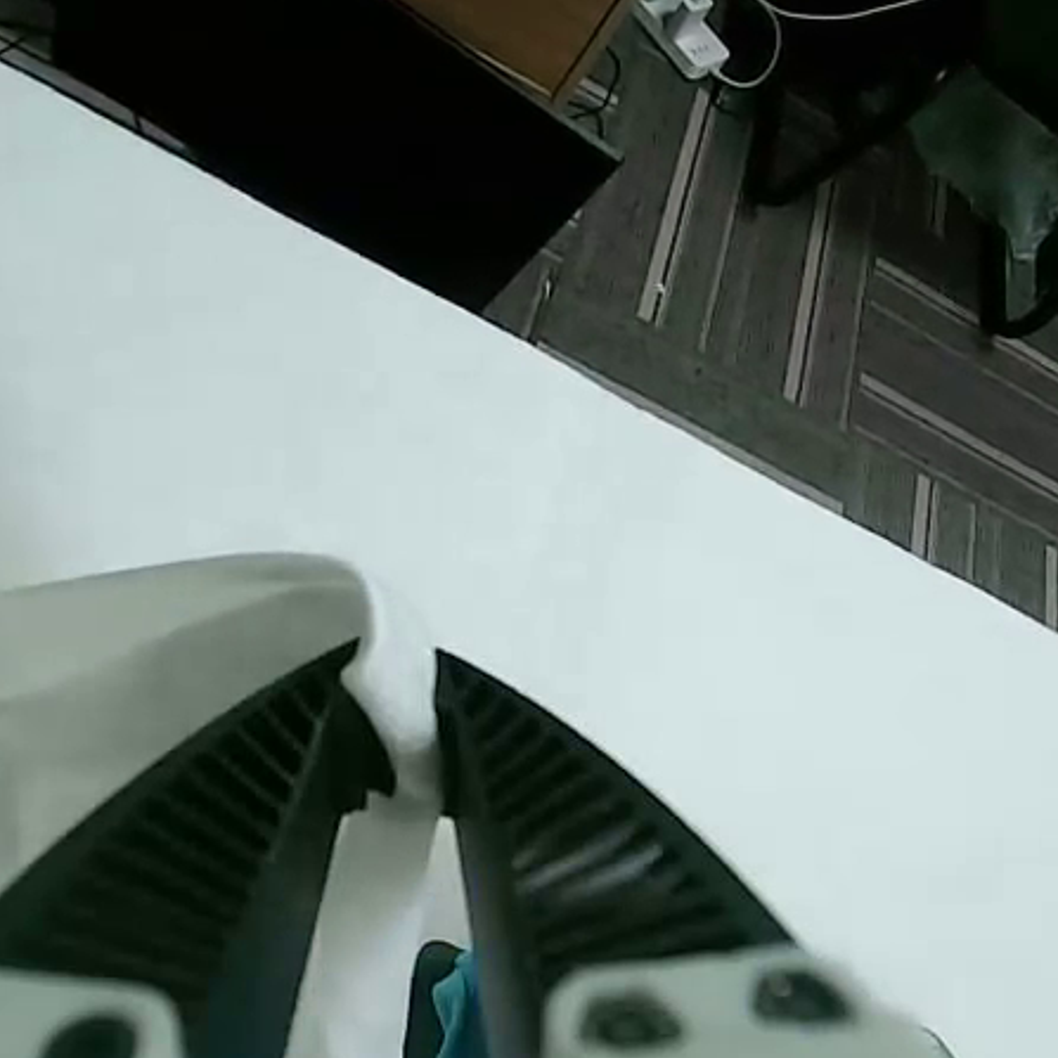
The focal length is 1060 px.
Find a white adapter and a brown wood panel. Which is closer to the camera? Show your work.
White adapter: at (685, 8), depth ≈ 167.6 cm
Brown wood panel: at (505, 3), depth ≈ 108.3 cm
Depths: 108.3 < 167.6
Answer: brown wood panel
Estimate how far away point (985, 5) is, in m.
1.324
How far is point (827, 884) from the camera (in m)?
0.358
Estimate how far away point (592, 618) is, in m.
0.362
